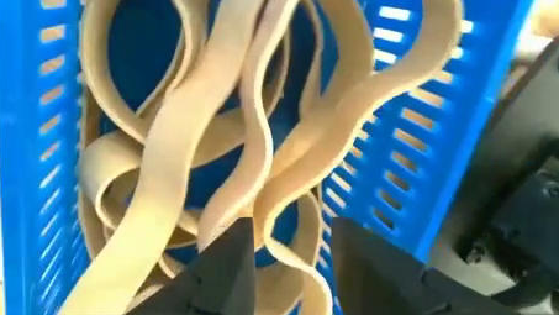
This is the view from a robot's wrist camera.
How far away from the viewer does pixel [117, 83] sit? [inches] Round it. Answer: About 5 in from the camera.
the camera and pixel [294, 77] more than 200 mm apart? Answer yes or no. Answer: no
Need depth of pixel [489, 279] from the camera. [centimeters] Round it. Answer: I'd say 17 cm.
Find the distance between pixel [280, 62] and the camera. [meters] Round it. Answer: That's 0.13 m.
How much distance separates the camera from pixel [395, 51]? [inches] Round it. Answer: Its depth is about 5 in.
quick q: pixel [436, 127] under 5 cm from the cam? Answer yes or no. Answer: no
